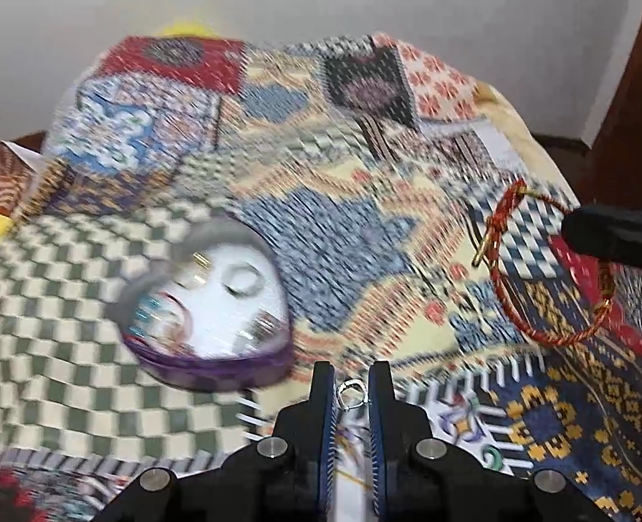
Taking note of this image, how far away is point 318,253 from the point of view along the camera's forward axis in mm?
262

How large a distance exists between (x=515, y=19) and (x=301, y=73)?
126.7cm

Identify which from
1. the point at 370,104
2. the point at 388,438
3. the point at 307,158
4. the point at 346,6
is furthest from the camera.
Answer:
the point at 346,6

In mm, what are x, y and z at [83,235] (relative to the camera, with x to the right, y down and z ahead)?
(-172, -20, 238)

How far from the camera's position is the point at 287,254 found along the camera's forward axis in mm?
258

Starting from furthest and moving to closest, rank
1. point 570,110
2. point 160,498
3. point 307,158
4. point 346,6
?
point 570,110 → point 346,6 → point 307,158 → point 160,498

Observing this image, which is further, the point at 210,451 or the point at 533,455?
the point at 210,451

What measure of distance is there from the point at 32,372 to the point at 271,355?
14.5cm

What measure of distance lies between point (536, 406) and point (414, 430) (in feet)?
0.388

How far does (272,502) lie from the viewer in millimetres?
66

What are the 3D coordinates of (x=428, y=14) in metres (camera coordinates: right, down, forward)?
(0.389, -0.960, 1.215)

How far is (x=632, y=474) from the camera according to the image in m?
0.118

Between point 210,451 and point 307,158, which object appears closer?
point 210,451

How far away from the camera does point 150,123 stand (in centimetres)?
43.9

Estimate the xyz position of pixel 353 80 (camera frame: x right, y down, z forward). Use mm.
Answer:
(52, -318, 623)

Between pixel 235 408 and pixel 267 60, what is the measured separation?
1.992 ft

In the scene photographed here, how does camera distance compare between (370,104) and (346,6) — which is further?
(346,6)

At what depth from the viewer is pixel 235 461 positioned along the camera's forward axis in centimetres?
7.4

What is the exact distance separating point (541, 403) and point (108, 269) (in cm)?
27.0

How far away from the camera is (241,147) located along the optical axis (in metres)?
0.435

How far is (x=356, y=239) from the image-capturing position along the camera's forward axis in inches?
10.73

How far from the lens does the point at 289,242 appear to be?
263 millimetres

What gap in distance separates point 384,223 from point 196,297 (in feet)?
0.465
